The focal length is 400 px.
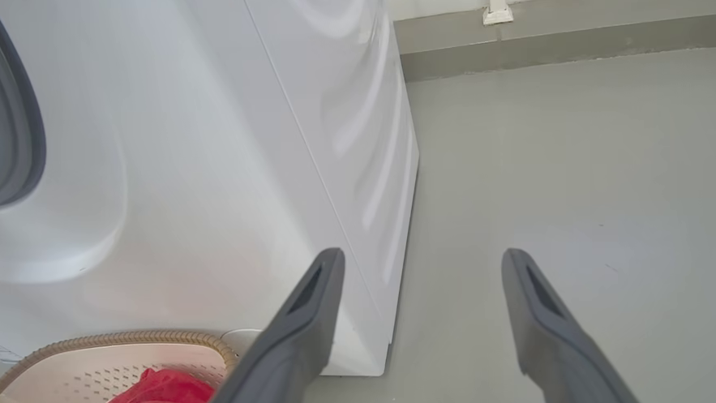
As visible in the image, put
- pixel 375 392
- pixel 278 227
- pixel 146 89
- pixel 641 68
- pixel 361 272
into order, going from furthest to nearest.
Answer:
1. pixel 641 68
2. pixel 375 392
3. pixel 361 272
4. pixel 278 227
5. pixel 146 89

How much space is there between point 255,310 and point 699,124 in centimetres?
70.2

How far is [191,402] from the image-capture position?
1.276ft

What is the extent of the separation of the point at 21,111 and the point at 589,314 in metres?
0.52

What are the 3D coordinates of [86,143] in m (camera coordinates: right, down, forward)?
(-0.173, -0.038, 0.273)

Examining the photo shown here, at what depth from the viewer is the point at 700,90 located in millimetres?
618

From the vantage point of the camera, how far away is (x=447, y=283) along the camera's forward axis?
49.6 cm

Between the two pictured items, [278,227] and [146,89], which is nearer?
[146,89]

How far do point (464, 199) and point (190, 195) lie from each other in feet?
1.39

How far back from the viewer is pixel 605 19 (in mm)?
763

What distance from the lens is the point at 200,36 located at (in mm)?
189

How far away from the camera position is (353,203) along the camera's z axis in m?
0.36

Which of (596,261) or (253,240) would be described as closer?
(253,240)

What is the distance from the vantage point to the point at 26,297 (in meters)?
0.41

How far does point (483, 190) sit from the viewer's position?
598 mm

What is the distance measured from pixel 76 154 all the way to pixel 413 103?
662 mm

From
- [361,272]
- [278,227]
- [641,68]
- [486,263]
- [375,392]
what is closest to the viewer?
[278,227]

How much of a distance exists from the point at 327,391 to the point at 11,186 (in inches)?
13.24

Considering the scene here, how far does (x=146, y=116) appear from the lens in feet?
0.74

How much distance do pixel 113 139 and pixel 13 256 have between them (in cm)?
24.0

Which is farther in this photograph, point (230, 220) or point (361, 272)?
point (361, 272)

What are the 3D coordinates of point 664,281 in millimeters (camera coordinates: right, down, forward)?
(347, 92, 408)

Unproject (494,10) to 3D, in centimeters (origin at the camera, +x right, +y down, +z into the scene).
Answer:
(30.8, -43.6, 86.1)
